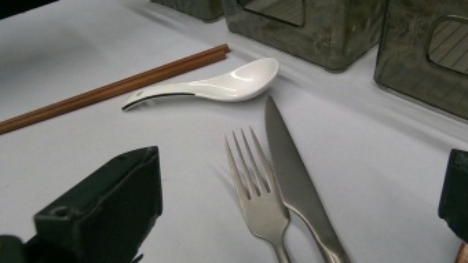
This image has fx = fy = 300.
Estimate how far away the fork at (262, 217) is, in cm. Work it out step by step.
Physical span ≈ 2.3 cm
Opposite edges: (246, 224), (286, 209)
Apparent span = √((286 - 246)² + (224 - 209)²) = 43 px
Distance = focal length × physical span / apparent span = 300 × 2.3 / 43 = 16.0 cm
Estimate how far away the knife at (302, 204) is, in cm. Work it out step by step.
Physical span ≈ 1.6 cm
Opposite edges: (292, 210), (318, 197)
Apparent span = √((318 - 292)² + (210 - 197)²) = 29 px
Distance = focal length × physical span / apparent span = 300 × 1.6 / 29 = 16.6 cm
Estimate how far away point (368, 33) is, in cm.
24.1
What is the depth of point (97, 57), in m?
0.322
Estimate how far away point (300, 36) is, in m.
0.244
